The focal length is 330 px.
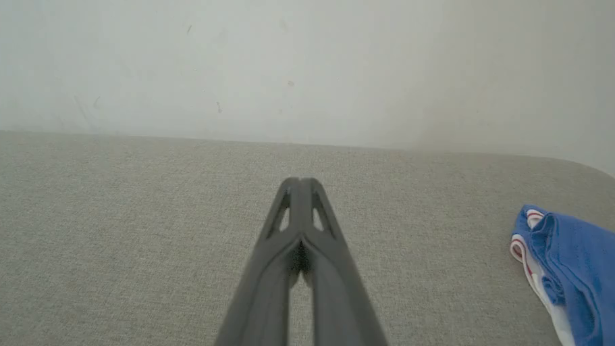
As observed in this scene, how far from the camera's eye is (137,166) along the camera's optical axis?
0.377 metres

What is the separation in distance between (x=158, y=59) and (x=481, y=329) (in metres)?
0.546

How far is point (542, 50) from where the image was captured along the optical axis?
451 mm

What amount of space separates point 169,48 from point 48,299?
1.319ft

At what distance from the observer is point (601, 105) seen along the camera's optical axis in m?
0.484

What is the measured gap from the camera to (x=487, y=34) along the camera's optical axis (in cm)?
44.8

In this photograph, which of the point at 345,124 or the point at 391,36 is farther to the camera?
the point at 345,124

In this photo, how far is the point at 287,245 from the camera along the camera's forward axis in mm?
79

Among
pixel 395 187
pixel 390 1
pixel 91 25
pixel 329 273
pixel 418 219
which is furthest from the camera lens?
pixel 91 25

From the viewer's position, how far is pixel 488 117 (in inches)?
20.41

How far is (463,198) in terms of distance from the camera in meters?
0.342

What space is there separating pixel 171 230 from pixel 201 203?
41mm

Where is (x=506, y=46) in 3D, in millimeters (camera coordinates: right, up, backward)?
(280, 176, -455)

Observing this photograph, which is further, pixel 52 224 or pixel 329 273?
pixel 52 224

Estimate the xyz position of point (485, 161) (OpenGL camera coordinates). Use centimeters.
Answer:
(22.1, 1.4, -41.8)

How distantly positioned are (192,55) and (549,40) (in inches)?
20.54

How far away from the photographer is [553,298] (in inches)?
9.24
